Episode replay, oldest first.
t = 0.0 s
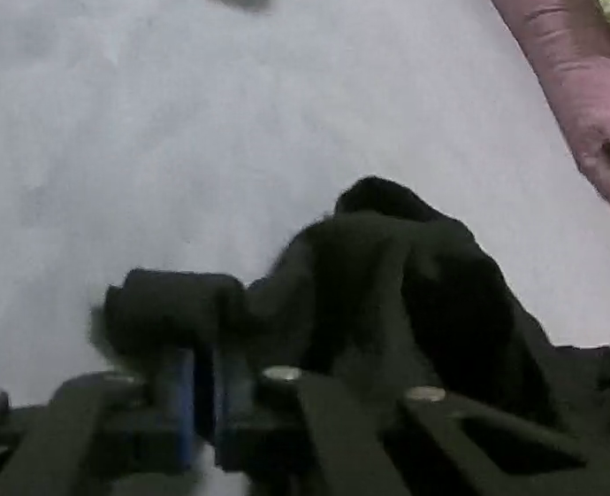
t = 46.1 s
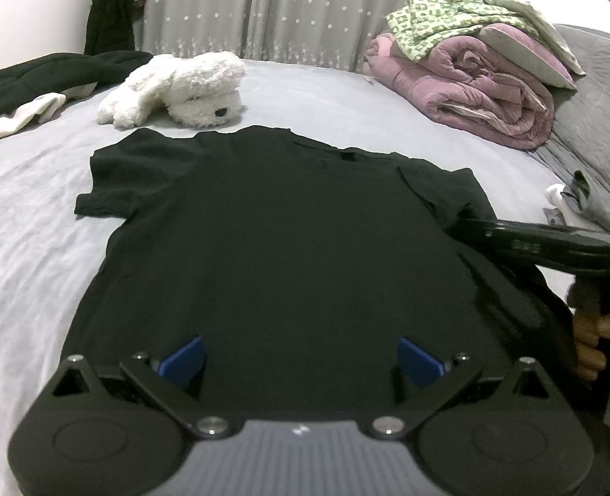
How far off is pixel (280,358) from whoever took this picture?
Seen from the camera, pixel (280,358) lies at a depth of 15.7cm.
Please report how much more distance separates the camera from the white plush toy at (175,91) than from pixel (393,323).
Seen from the camera, the white plush toy at (175,91) lies further off than pixel (393,323) by about 18.2cm.
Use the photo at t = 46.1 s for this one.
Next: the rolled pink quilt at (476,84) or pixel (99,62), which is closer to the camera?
In the depth comparison of the rolled pink quilt at (476,84) and pixel (99,62), the closer one is pixel (99,62).
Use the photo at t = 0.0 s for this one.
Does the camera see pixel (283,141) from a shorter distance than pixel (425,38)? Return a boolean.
True
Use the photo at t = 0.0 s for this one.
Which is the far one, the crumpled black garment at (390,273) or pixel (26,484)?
Depth comparison of the crumpled black garment at (390,273) and pixel (26,484): the farther is the crumpled black garment at (390,273).
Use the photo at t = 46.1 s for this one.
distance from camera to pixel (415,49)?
The distance from the camera to pixel (415,49) is 73.9cm.
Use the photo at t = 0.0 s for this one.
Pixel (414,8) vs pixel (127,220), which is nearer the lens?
In the depth comparison of pixel (414,8) and pixel (127,220), the closer one is pixel (127,220).
